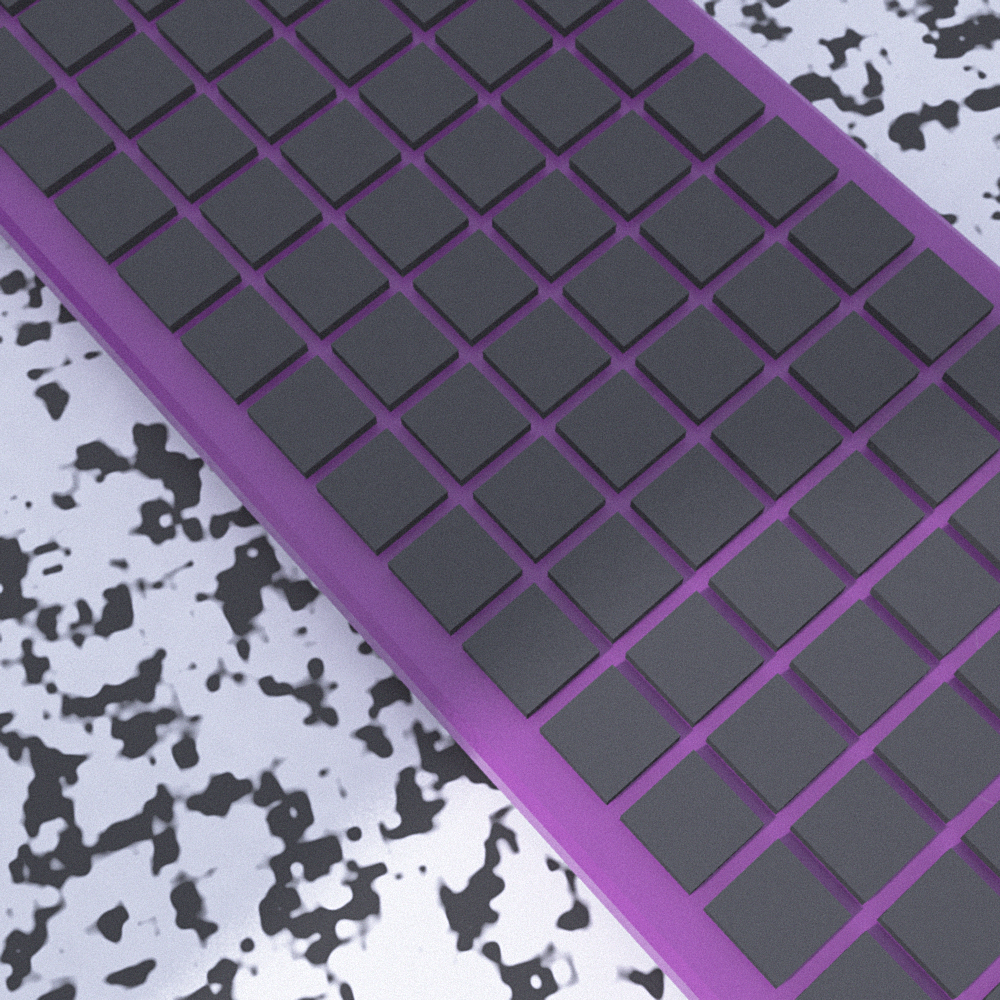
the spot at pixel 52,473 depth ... 12.3 inches
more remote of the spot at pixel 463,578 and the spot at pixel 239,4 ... the spot at pixel 239,4
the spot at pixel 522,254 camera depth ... 12.2 inches
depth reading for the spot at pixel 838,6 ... 13.7 inches
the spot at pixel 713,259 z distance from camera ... 12.1 inches
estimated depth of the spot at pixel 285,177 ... 12.4 inches
